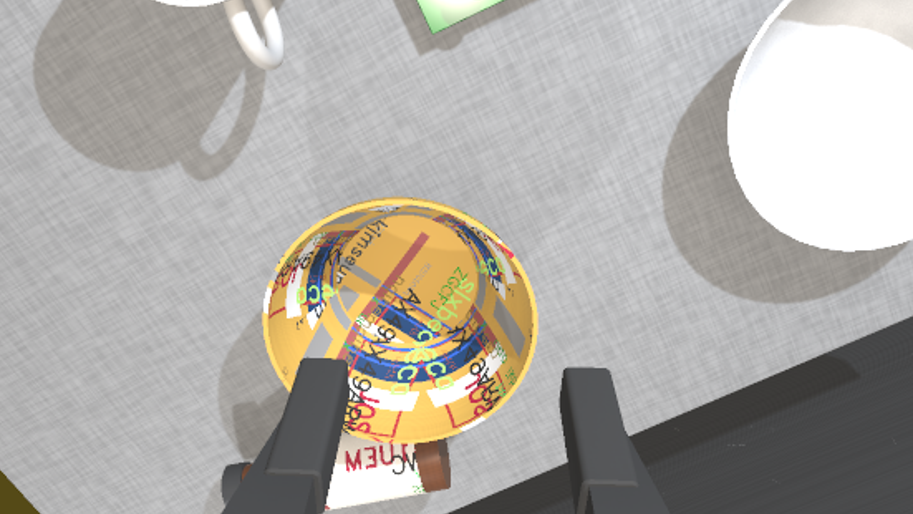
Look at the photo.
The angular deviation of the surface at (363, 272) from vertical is 90°.
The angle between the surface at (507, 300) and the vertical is 26°.
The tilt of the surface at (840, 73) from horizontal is 0°.
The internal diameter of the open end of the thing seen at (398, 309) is 14.6 centimetres.
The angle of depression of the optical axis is 67°.
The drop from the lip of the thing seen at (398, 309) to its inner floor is 6.3 centimetres.
